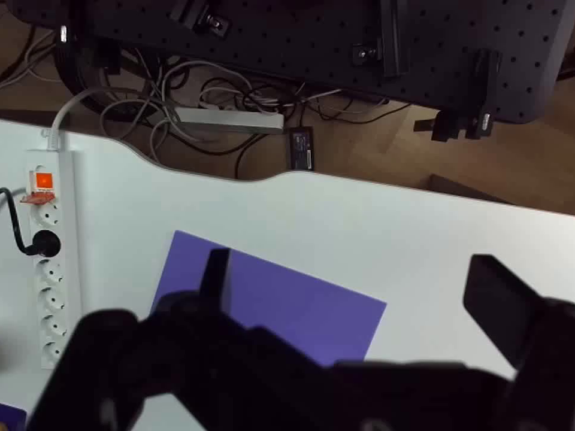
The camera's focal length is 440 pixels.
Measured from the camera, the table at <421, 240> is 64 cm away.
In this photo, of point <220, 287> and point <414, 50>, the more distant one is point <414, 50>.
The camera is separated from point <408, 411> by 8 cm.
Point <339, 87> and point <199, 132> sit about 93 cm from each other.
Point <199, 132> appears at a camera distance of 144 cm.
Measured from the camera, point <14, 109> is 142 cm away.
distance from point <14, 109> to point <113, 181> is roughly 108 cm
Point <113, 181> sits 62 cm from the camera.
